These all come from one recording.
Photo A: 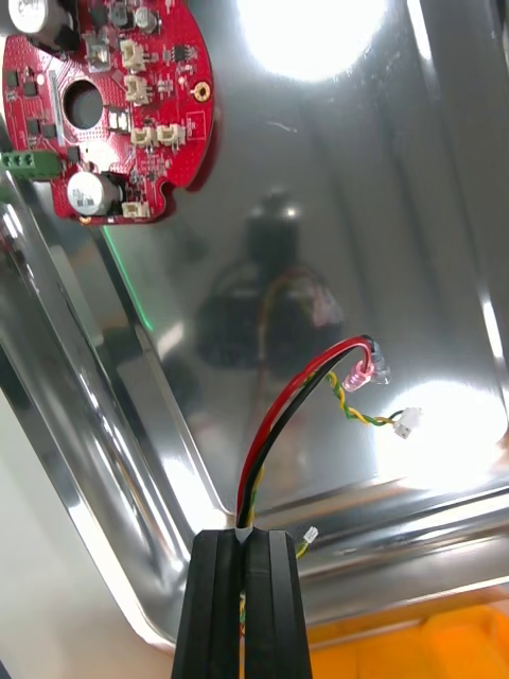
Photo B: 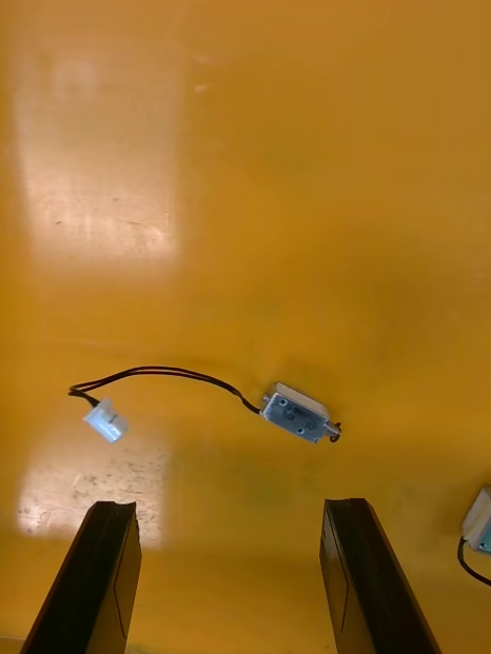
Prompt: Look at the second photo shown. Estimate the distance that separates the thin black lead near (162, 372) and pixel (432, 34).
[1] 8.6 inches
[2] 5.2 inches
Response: [2]

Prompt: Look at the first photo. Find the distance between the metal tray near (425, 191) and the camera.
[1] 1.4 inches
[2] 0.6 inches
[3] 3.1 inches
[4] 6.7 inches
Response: [4]

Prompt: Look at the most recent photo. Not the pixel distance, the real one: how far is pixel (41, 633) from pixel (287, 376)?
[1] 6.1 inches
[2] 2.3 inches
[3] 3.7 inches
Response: [3]

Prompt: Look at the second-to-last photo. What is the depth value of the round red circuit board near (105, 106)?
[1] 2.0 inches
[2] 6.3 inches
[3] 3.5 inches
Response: [2]

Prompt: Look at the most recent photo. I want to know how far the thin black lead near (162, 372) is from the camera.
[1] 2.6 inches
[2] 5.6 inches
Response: [2]

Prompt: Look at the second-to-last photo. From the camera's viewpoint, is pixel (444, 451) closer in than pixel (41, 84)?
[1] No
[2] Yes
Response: [1]

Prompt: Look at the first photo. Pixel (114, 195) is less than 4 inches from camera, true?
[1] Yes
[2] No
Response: [2]

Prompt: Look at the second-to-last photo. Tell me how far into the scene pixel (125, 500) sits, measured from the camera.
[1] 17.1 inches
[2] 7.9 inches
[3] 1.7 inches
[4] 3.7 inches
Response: [2]

